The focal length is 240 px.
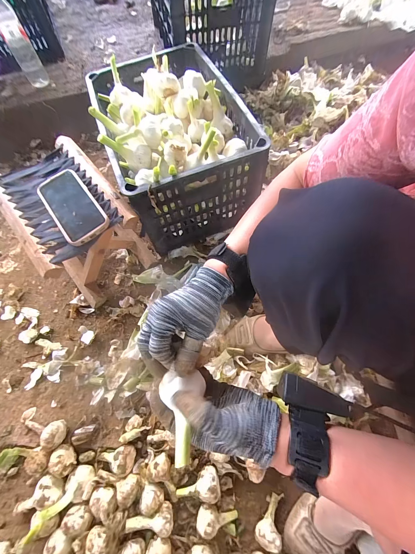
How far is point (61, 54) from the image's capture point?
0.830 meters

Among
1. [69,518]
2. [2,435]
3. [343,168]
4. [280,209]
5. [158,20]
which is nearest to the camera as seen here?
[280,209]

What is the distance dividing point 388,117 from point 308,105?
68.9 cm

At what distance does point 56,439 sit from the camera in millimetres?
436

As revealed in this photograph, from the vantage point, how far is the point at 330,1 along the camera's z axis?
2.825 ft

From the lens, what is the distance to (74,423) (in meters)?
0.471

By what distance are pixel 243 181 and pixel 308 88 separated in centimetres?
48.9

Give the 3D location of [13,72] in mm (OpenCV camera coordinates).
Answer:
(-659, -695, 803)

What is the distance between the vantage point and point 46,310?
579 mm

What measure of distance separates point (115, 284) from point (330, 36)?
1.079 m

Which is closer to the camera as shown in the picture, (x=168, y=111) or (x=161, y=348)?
(x=161, y=348)

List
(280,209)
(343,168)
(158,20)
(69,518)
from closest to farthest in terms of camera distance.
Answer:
(280,209) < (343,168) < (69,518) < (158,20)

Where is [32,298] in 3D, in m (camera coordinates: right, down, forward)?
(-0.438, 0.055, 0.591)

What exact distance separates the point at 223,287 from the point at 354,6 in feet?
3.769

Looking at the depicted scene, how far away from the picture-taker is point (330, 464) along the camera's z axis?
0.220 metres

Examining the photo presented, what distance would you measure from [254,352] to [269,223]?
375mm

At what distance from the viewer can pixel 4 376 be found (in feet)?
1.724

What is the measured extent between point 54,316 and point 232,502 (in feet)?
1.797

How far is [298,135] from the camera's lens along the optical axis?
741 millimetres

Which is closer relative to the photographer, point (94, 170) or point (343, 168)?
point (343, 168)

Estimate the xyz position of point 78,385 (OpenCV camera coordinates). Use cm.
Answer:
(-27.8, 23.4, 50.9)

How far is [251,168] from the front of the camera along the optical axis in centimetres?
47.9
